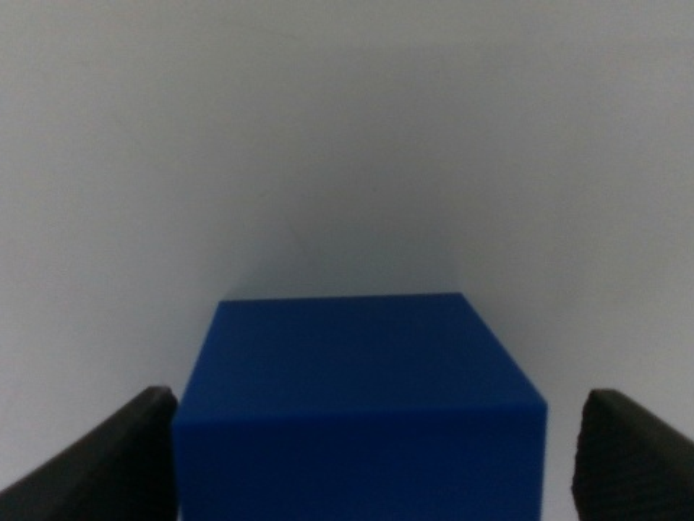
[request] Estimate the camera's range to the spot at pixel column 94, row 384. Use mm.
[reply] 151 millimeters.
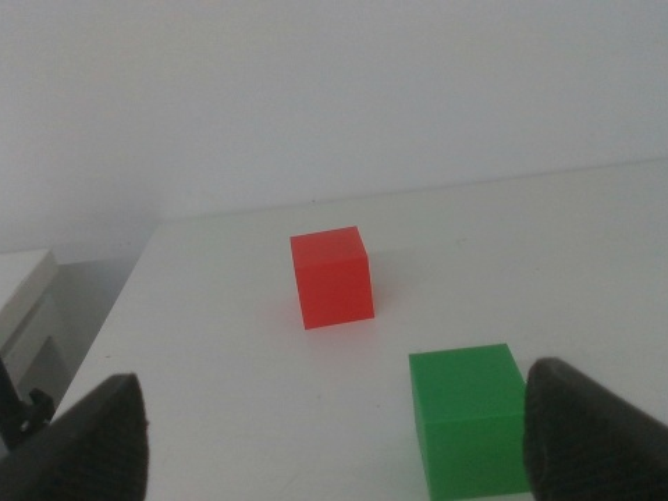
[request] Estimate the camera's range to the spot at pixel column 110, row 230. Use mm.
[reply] 665 millimeters.
